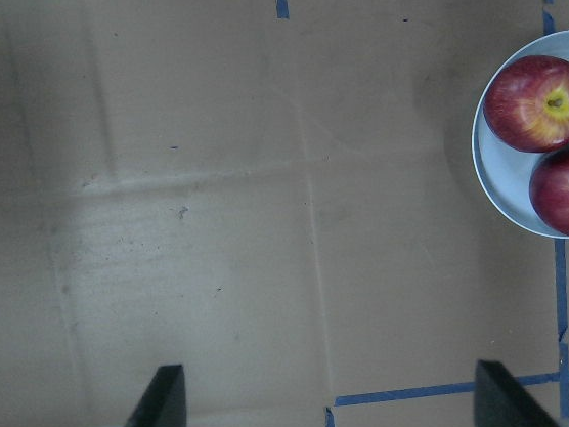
- measured depth of point (117, 231): 0.455m.
- point-to-point distance point (117, 231)–point (391, 241): 0.261m.
- point (117, 52) z-depth: 0.429m.
- point (444, 11) distance from viewpoint: 0.416m.
- point (391, 241) camera depth: 0.450m.
